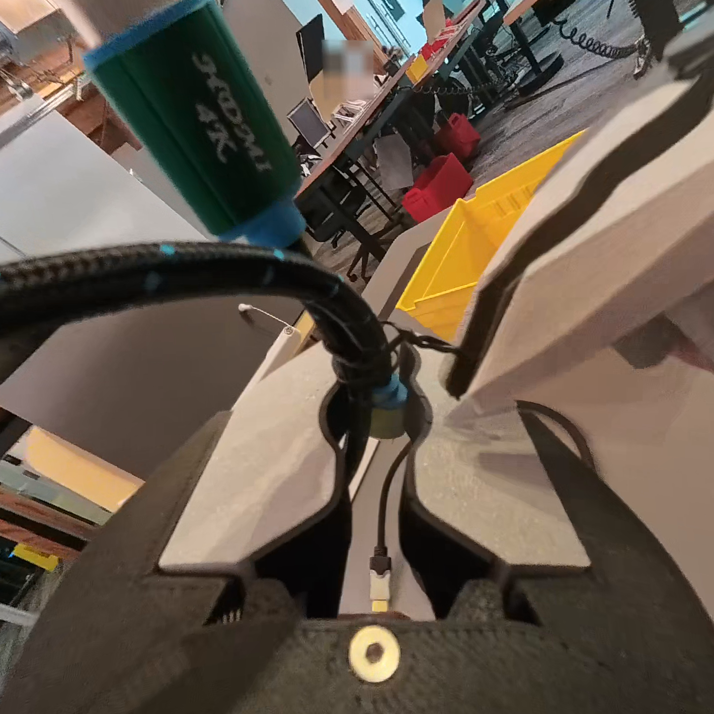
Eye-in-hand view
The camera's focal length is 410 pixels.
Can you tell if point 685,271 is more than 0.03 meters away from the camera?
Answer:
Yes
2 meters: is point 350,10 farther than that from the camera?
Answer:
Yes
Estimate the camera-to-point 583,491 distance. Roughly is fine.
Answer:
0.07 meters
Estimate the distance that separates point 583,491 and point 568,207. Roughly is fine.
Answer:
0.06 meters
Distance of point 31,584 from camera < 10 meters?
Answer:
Yes
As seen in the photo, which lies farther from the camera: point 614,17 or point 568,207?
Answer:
Point 614,17
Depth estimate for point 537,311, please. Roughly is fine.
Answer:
0.07 meters
